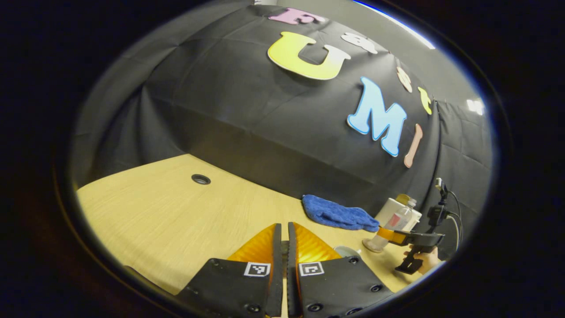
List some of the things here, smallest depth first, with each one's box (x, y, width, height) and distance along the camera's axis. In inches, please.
blue towel: [302, 195, 77, 37], 16.2 in
blue letter M: [347, 77, 60, 80], 19.7 in
white box: [374, 198, 48, 33], 21.5 in

